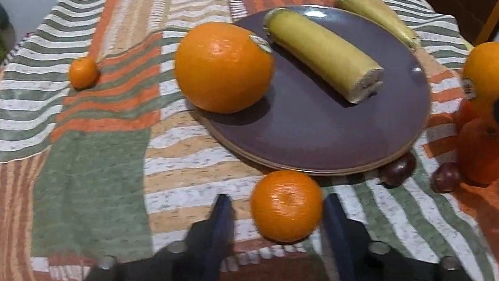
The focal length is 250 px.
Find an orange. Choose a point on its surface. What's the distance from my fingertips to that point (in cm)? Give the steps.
Where the fingertips would meet: at (279, 201), depth ≈ 13.1 cm
Orange: at (223, 71), depth ≈ 13.3 cm
Ahead = object depth − fingertip depth = 13.3 − 13.1 = 0.2 cm
Right of the fingertips ≈ -3.1 cm
Down from the fingertips ≈ -7.2 cm
Straight-line distance = √(ahead² + right² + down²) = √(0.2² + (-3.1)² + (-7.2)²) = 7.8 cm
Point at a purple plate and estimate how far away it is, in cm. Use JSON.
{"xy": [301, 125], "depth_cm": 17.3}
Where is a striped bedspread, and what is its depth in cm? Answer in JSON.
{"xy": [69, 178], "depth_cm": 12.7}
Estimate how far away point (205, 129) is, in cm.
16.4
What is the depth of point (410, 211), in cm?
13.1
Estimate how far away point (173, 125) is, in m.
0.17
